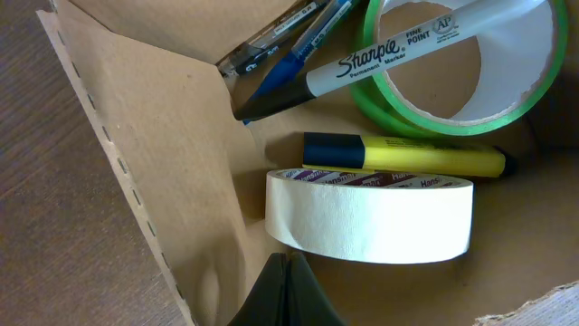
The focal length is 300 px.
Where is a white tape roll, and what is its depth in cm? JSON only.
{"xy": [378, 217], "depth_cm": 9.9}
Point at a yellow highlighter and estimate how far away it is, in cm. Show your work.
Location: (346, 153)
Edges: (304, 150), (514, 163)
Size in the image = √((514 − 304)² + (163 − 150)²) = 210 px
True size ≈ 12.3 cm
Distance from the camera = focal length × true size / size in the image = 300 × 12.3 / 210 = 17.6 cm
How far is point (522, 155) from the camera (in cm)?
17.8
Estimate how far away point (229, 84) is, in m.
0.18
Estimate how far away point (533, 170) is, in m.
0.16
